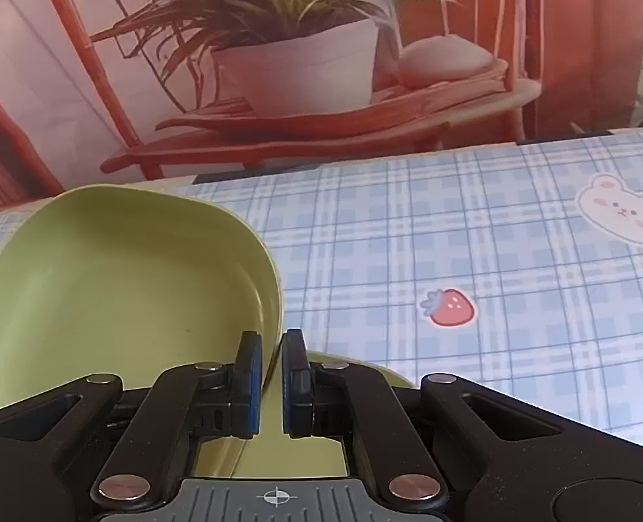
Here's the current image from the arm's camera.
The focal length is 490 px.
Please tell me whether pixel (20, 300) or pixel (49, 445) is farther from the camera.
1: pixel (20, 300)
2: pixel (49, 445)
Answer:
1
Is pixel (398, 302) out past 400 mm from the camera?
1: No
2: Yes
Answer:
1
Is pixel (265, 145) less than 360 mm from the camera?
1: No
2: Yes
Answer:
1
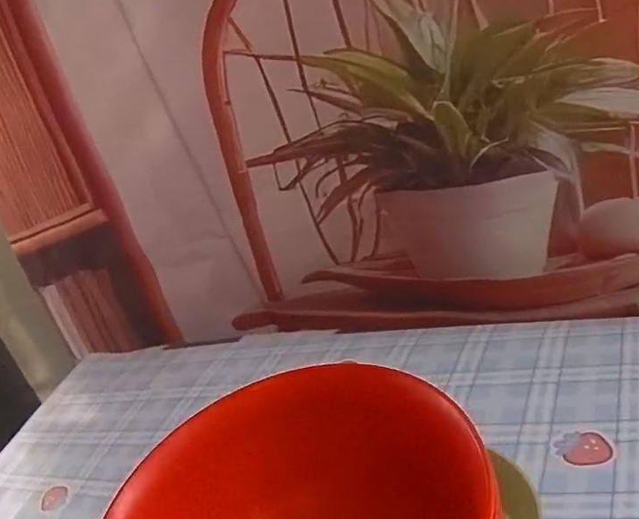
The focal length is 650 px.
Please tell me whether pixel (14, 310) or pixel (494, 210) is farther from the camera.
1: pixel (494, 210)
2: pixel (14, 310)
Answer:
2
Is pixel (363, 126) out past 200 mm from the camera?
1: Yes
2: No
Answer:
1
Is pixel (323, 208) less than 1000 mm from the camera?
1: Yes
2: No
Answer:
1
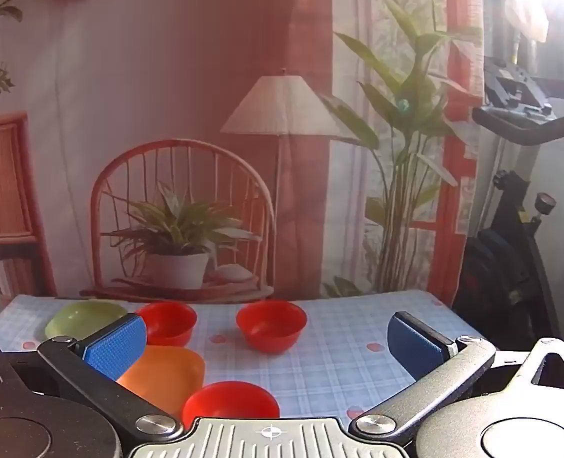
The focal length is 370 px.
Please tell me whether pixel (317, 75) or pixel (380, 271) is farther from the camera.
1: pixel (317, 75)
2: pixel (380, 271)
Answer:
2
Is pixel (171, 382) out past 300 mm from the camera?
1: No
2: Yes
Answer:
2
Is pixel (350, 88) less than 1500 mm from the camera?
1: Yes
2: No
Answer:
1
